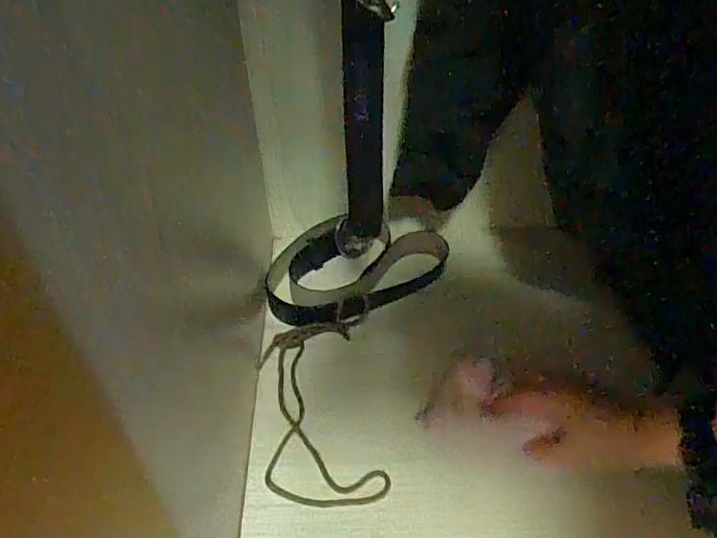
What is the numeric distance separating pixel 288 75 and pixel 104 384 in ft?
1.860

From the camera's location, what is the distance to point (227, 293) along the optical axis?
2.625 feet

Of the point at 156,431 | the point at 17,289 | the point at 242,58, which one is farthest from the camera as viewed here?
the point at 156,431

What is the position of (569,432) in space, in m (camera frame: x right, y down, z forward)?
(0.182, 0.141, 0.470)

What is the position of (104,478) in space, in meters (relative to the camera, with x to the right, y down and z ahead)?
(-0.395, 0.325, 0.842)

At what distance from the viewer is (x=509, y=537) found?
1.547ft

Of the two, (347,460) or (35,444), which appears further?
(35,444)

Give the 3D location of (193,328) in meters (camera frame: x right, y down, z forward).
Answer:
(-0.250, 0.090, 0.824)

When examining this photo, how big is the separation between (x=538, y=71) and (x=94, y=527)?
2.906ft

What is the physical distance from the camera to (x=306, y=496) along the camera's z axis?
1.671 feet

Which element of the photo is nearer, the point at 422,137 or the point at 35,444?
the point at 422,137

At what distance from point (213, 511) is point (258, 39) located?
749 millimetres

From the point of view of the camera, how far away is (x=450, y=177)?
738 millimetres

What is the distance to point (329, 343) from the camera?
0.656 m

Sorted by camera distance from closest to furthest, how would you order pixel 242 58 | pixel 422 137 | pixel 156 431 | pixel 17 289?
1. pixel 242 58
2. pixel 422 137
3. pixel 17 289
4. pixel 156 431

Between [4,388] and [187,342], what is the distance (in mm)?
252

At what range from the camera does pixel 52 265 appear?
729 millimetres

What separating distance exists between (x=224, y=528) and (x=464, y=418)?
0.566 metres

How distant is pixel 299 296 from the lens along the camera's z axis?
2.205 feet

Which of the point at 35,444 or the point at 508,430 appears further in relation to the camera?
the point at 35,444

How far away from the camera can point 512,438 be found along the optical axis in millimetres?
505

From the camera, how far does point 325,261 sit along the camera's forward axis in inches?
30.36

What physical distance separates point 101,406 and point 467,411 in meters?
0.588
